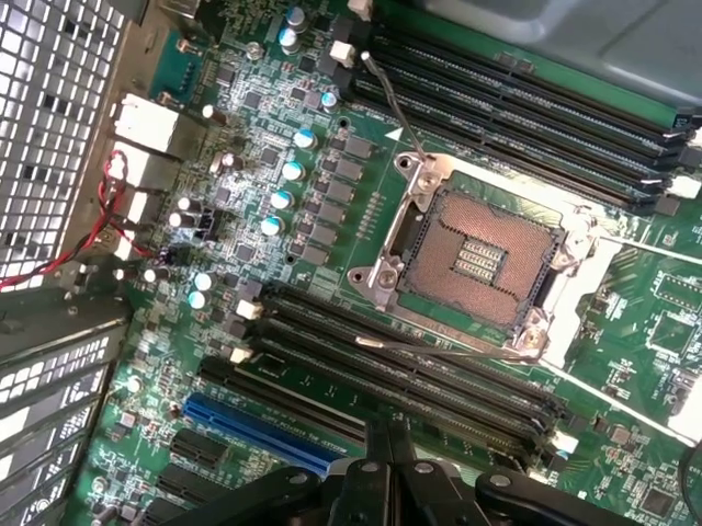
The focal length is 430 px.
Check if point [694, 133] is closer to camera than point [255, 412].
yep
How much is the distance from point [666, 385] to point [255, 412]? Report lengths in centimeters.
Point [255, 412] lies at a distance from point [666, 385] of about 19.3 cm.
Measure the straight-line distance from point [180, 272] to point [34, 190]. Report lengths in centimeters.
In the real scene, point [180, 272] and point [34, 190] are separated by 7.1 cm, point to point.
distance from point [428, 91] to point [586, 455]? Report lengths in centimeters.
In the real scene, point [428, 91] and point [586, 455] are separated by 18.2 cm, point to point.
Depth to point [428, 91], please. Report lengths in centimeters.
The camera is separated from point [428, 91] by 18.8 cm.
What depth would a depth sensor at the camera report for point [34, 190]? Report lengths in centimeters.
The distance from the camera to point [34, 190] is 15.2 cm.
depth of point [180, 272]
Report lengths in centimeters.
From where the picture was taken, point [180, 272] is about 20.9 cm away.
